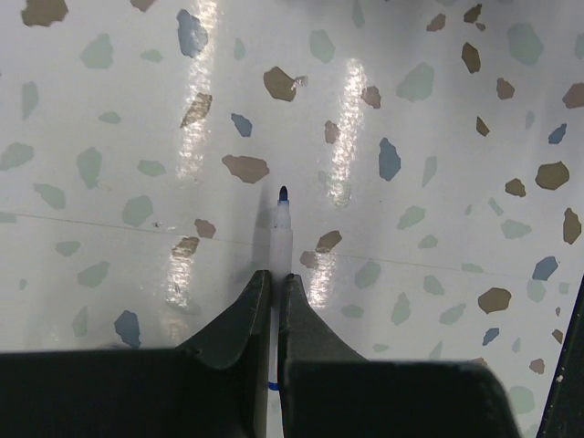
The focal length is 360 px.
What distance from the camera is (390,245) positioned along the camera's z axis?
17.6cm

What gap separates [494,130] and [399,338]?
115 mm

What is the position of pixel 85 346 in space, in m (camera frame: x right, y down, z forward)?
(-0.100, 0.058, 0.165)

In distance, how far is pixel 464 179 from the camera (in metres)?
0.17

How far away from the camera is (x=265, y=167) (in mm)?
162

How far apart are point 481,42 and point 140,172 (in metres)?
0.17

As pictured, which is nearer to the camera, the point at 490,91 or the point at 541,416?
the point at 490,91

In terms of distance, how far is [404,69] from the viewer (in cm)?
16.2

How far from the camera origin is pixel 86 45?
0.14 meters

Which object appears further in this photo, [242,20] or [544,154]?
[544,154]

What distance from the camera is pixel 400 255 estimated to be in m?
0.18

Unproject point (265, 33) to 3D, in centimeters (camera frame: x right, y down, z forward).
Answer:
(-1.4, -8.1, 15.2)

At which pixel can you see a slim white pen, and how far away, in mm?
(281, 229), 141 mm

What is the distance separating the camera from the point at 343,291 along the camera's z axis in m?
0.18

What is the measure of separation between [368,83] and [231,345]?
13.2 cm

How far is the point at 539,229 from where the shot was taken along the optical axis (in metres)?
0.18

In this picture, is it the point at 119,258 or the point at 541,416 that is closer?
the point at 119,258

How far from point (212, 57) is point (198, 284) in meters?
0.10
